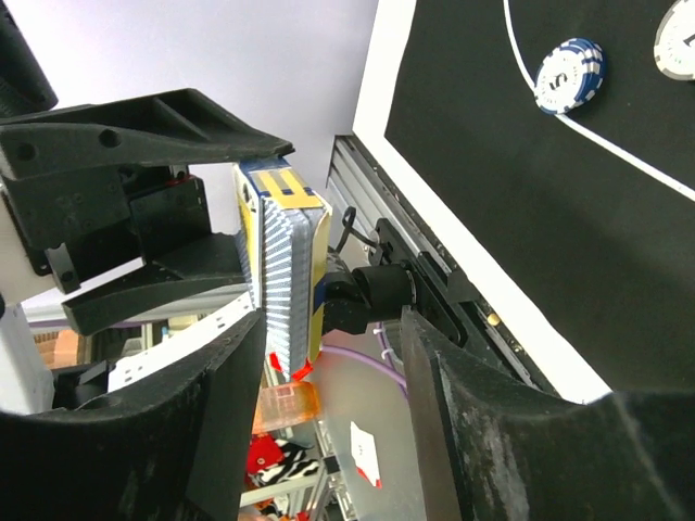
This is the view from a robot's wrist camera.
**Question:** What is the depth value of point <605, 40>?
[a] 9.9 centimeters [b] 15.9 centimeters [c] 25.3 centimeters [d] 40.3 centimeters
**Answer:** c

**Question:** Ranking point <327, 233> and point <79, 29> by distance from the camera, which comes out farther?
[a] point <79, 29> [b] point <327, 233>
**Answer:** a

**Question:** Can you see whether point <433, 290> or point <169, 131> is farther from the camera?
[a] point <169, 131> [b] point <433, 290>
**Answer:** b

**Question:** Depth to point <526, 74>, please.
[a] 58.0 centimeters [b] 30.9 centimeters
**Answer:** b

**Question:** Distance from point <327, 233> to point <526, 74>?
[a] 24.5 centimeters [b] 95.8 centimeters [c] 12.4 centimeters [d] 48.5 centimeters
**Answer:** a

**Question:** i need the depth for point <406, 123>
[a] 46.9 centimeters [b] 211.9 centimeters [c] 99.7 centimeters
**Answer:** a

